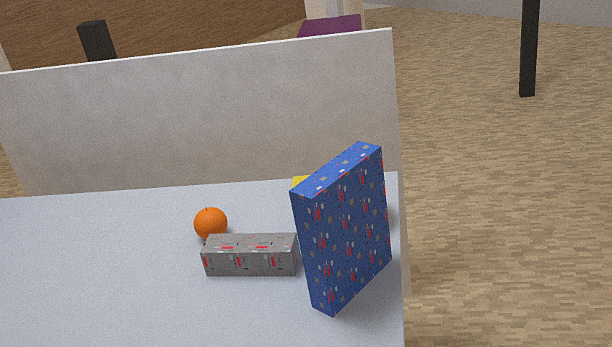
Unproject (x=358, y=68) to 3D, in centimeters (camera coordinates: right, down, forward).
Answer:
(15.1, -30.3, 160.9)

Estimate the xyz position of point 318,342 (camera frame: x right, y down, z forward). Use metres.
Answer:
(0.024, 0.318, 1.054)

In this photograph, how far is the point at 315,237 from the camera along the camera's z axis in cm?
100.7

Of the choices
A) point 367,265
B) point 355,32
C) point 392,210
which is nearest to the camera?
point 367,265

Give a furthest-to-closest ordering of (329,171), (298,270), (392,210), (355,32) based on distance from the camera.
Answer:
1. (355,32)
2. (392,210)
3. (298,270)
4. (329,171)

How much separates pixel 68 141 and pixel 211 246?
2.912 feet

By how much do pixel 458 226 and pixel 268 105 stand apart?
1.08 meters

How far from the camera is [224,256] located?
123.1 centimetres

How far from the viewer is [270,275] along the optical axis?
1.24m

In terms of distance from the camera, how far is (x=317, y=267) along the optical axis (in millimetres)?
1050

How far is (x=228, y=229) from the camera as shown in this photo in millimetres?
1421

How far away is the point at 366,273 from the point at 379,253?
0.05 m

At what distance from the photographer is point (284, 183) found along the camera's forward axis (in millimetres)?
1574

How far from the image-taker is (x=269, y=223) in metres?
1.42

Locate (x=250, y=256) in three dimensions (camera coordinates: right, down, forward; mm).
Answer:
(-122, 180, 1216)

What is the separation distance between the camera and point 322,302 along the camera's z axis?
1.10 metres

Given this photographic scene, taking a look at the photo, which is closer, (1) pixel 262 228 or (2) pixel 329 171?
(2) pixel 329 171

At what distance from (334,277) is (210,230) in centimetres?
40.3

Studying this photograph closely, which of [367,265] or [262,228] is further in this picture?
[262,228]

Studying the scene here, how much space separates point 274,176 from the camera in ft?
6.03

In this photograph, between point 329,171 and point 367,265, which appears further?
point 367,265

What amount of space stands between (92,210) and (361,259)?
87.7 cm

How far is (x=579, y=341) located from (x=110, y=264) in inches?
56.24
